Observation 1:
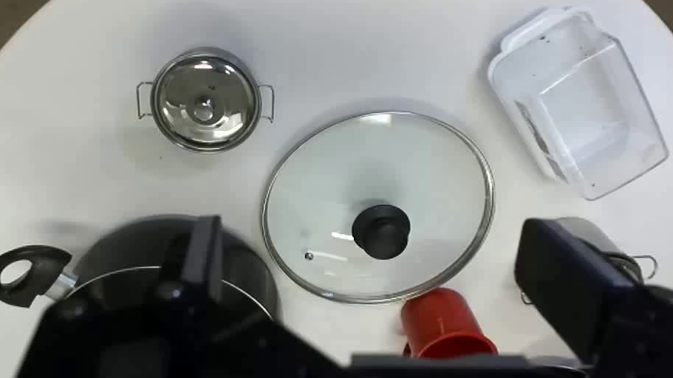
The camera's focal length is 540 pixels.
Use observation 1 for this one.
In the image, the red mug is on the right.
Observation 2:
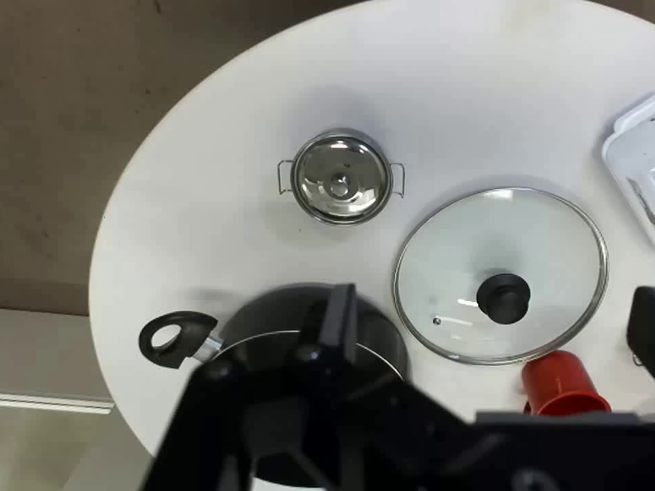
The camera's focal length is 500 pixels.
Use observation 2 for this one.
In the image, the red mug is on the right.
